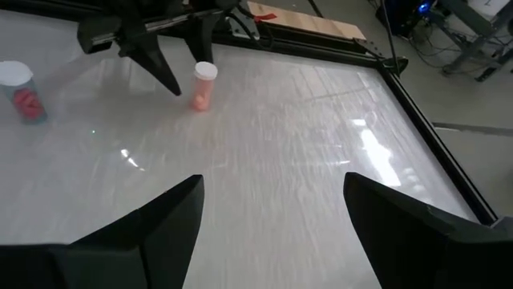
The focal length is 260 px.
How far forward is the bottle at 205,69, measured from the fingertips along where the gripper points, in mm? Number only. 222
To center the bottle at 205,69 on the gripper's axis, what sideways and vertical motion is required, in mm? left by 69, then up by 30
